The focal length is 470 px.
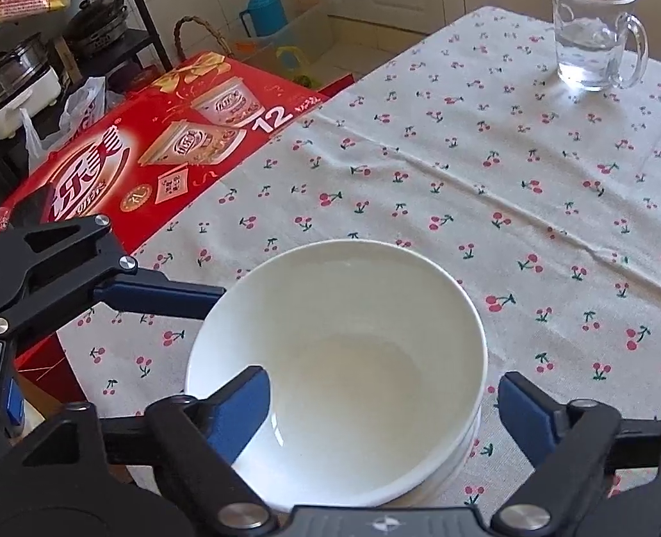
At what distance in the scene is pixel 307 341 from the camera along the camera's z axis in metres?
0.180

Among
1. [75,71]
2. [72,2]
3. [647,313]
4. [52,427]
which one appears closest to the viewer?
[52,427]

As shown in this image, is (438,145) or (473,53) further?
(473,53)

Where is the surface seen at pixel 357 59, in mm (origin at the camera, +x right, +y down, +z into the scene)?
(82, -749, 1602)

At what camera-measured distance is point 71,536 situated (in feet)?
0.164

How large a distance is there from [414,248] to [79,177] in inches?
17.68

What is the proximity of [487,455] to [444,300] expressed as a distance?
10.7 centimetres

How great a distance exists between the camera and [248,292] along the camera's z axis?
0.174m

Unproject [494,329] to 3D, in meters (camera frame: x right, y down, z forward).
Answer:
(0.093, 0.035, 0.258)

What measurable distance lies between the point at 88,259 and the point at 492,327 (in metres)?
0.213

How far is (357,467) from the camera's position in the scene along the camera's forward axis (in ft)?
0.502

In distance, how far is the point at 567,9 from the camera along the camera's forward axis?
12.86 inches

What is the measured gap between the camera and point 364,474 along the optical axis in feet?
0.492

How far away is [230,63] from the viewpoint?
61.0 cm

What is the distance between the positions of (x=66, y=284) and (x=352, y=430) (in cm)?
12.4

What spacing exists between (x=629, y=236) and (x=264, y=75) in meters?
0.459

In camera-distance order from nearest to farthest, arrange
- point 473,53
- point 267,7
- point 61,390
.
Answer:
1. point 61,390
2. point 473,53
3. point 267,7

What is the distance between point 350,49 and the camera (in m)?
1.669

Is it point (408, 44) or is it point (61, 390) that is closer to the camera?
point (61, 390)

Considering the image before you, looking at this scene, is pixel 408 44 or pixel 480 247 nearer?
pixel 480 247

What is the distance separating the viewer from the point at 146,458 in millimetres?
88

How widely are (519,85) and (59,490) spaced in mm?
449

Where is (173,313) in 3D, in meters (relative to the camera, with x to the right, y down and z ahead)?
(-0.064, 0.018, 0.187)
